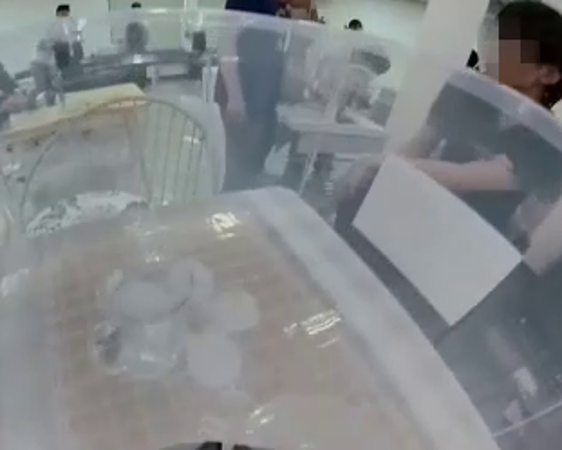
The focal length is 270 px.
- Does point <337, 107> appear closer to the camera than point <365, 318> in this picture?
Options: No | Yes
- Yes
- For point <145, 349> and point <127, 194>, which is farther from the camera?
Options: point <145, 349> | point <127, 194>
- point <127, 194>
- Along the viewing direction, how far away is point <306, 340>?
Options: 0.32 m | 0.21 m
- 0.32 m
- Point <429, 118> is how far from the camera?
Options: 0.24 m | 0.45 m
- 0.24 m
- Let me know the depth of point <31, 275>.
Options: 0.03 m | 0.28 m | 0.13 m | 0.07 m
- 0.28 m
